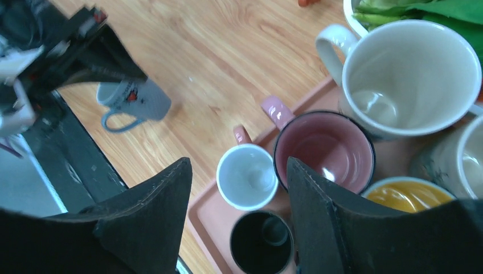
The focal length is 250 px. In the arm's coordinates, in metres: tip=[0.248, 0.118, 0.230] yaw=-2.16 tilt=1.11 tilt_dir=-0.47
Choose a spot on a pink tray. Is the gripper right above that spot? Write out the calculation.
Pink tray: pixel (213, 216)
Where the gripper would land: (270, 179)
Offset right in the image ≈ -0.086 m
Offset up in the image ≈ -0.051 m
Image right, in the arm's axes = (cos(yaw), sin(yaw)) = (cos(-2.16), sin(-2.16)) = (-0.556, -0.831)
Image up, in the arm's axes = (-sin(yaw), cos(yaw)) = (0.831, -0.556)
Move = offset right × image right + offset up × image up = -0.086 × (-0.556, -0.831) + (-0.051) × (0.831, -0.556) = (0.005, 0.100) m
Target = tip + move = (0.248, 0.118) + (0.005, 0.100) = (0.253, 0.218) m
Length of the move = √(0.005² + 0.100²) = 0.100 m
Lined up (within 0.02 m)? 0.100 ≥ 0.02, so no
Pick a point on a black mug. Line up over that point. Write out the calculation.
Black mug: pixel (262, 248)
Where the gripper would land: (270, 179)
Offset right in the image ≈ -0.012 m
Offset up in the image ≈ -0.086 m
Image right, in the arm's axes = (cos(yaw), sin(yaw)) = (cos(-2.16), sin(-2.16)) = (-0.556, -0.831)
Image up, in the arm's axes = (-sin(yaw), cos(yaw)) = (0.831, -0.556)
Move = offset right × image right + offset up × image up = -0.012 × (-0.556, -0.831) + (-0.086) × (0.831, -0.556) = (-0.065, 0.058) m
Target = tip + move = (0.248, 0.118) + (-0.065, 0.058) = (0.183, 0.176) m
Length of the move = √((-0.065)² + 0.058²) = 0.087 m
Already lined up (within 0.02 m)? 0.087 ≥ 0.02, so no
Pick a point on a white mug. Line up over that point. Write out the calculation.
White mug: pixel (408, 76)
Where the gripper would land: (270, 179)
Offset right in the image ≈ 0.154 m
Offset up in the image ≈ 0.098 m
Image right, in the arm's axes = (cos(yaw), sin(yaw)) = (cos(-2.16), sin(-2.16)) = (-0.556, -0.831)
Image up, in the arm's axes = (-sin(yaw), cos(yaw)) = (0.831, -0.556)
Move = offset right × image right + offset up × image up = 0.154 × (-0.556, -0.831) + 0.098 × (0.831, -0.556) = (-0.004, -0.182) m
Target = tip + move = (0.248, 0.118) + (-0.004, -0.182) = (0.244, -0.064) m
Length of the move = √((-0.004)² + (-0.182)²) = 0.182 m
Already lined up (within 0.02 m)? 0.182 ≥ 0.02, so no
